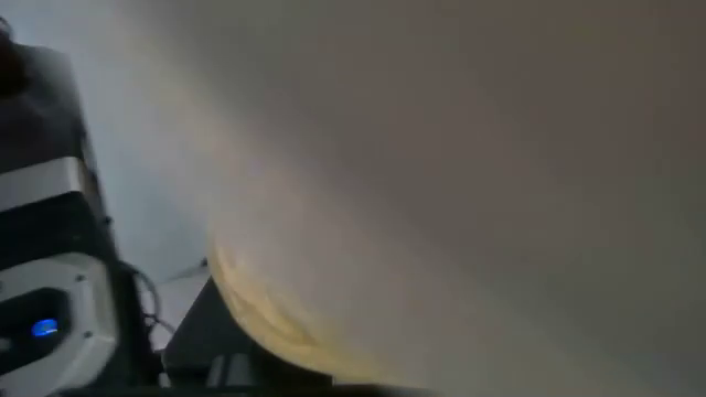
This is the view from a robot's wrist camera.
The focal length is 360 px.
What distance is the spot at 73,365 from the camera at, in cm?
33.5
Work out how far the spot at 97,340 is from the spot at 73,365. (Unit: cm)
2.7
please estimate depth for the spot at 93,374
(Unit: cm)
34.7
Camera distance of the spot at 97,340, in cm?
34.6
